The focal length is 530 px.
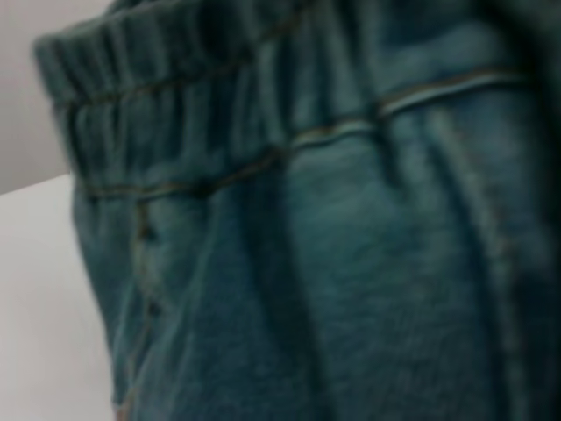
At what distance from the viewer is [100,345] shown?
14.07 inches

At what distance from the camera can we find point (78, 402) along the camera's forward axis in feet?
1.016

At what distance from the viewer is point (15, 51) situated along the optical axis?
30.25 inches

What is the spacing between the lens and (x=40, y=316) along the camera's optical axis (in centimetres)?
38.6

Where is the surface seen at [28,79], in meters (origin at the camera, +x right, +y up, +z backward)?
(-0.377, 0.194, -0.784)

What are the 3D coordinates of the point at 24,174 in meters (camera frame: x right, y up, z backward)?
(-0.383, 0.055, -0.782)

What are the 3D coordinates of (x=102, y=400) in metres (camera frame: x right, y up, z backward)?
(-0.107, -0.109, -0.311)

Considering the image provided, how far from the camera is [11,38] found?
760mm

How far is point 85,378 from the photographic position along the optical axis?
328mm

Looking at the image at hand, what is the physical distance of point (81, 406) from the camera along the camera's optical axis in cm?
30.7

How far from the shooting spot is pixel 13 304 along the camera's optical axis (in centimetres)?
40.0

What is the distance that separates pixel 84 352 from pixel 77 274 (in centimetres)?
10.2

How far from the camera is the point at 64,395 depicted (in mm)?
315
